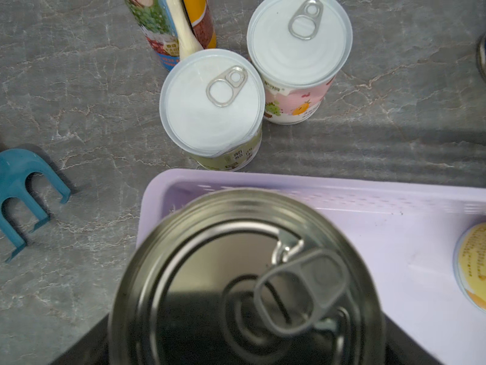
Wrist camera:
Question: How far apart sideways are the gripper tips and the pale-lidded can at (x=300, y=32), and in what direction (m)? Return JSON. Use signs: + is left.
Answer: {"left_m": -0.043}

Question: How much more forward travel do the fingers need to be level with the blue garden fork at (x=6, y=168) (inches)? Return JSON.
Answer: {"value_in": 4.8}

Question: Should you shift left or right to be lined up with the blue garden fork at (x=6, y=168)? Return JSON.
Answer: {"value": "left"}

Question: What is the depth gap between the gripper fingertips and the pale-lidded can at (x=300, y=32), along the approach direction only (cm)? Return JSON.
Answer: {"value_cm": 11.7}

